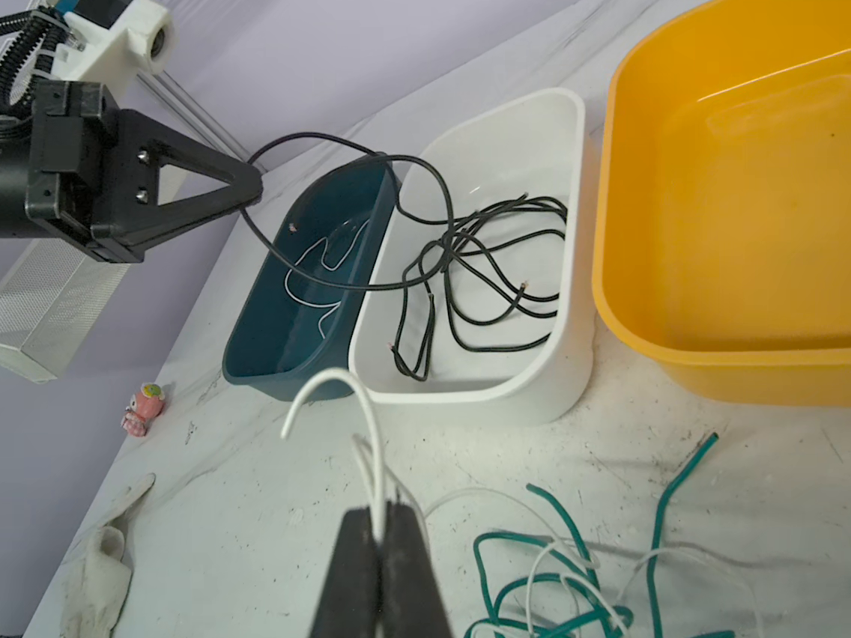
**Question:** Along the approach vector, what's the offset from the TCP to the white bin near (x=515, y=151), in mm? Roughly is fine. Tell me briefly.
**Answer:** Roughly 364 millimeters ahead of the tips.

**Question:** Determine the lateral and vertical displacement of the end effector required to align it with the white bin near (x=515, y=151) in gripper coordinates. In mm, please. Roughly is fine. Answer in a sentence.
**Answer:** It's 128 millimeters right and 43 millimeters down.

